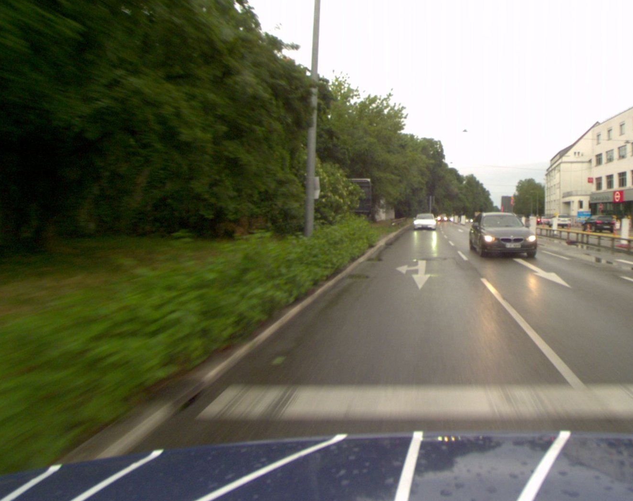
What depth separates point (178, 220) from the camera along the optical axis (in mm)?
16161

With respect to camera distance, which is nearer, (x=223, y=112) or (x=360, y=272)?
(x=223, y=112)

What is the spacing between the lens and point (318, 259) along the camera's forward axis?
31.2 ft

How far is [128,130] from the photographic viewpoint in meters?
8.85

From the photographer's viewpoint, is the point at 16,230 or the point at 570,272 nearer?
the point at 570,272

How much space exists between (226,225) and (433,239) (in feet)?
41.9

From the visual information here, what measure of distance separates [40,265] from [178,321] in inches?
312

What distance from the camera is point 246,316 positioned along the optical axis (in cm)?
520

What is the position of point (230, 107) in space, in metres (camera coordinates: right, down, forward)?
(-1.77, -3.19, 10.15)

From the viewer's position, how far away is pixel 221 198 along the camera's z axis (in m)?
15.7

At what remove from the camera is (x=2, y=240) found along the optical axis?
1221 centimetres

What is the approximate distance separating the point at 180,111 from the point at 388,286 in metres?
5.43

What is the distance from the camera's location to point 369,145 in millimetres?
31827

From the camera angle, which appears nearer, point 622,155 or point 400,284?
point 400,284

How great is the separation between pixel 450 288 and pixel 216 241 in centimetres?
931

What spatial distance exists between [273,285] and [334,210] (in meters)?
15.3

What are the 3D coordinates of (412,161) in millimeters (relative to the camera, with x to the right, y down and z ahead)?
(8582, -7753, 36646)

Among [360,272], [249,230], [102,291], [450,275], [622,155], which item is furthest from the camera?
[622,155]

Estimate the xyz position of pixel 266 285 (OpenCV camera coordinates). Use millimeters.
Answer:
(-675, 525, 7290)

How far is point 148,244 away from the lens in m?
15.1

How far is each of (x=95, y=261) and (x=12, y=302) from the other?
3.76 m

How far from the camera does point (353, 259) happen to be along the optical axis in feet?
40.1

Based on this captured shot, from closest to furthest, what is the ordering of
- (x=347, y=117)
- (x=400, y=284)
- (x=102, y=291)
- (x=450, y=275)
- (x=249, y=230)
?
(x=102, y=291) < (x=400, y=284) < (x=450, y=275) < (x=249, y=230) < (x=347, y=117)
